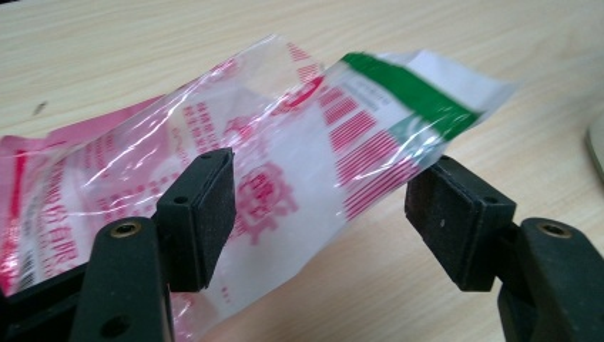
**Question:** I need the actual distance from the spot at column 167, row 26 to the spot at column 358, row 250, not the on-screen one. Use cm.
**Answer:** ~27.8 cm

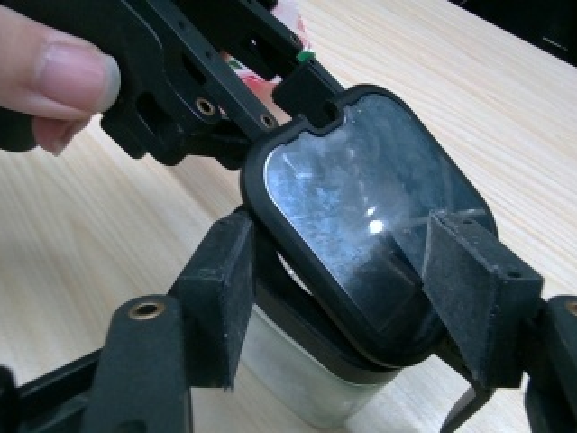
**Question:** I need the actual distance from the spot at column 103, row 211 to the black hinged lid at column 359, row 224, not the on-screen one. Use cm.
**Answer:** ~16.5 cm

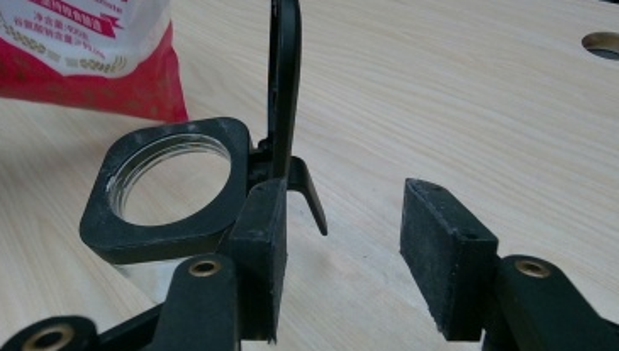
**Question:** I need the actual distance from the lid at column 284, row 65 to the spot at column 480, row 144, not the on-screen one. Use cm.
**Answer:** ~22.2 cm

